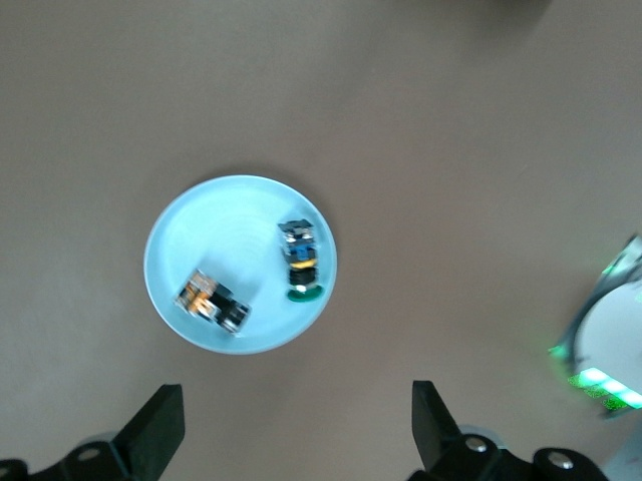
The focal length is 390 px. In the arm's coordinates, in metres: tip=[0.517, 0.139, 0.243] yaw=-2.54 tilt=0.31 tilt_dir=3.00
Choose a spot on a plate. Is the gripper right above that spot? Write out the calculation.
Plate: at (175, 250)
Where the gripper would land: (258, 238)
Error right in the picture ≈ -0.081 m
Error up in the picture ≈ -0.004 m
Picture right, in the arm's axes = (cos(yaw), sin(yaw)) = (cos(-2.54), sin(-2.54)) = (-0.824, -0.566)
Picture up, in the arm's axes = (-sin(yaw), cos(yaw)) = (0.566, -0.824)
Move = error right × picture right + error up × picture up = -0.081 × (-0.824, -0.566) + (-0.004) × (0.566, -0.824) = (0.064, 0.049) m
New position = tip + move = (0.517, 0.139) + (0.064, 0.049) = (0.581, 0.188) m
Distance to move = √(0.064² + 0.049²) = 0.081 m
Lined up (within 0.02 m)? 0.081 ≥ 0.02, so no
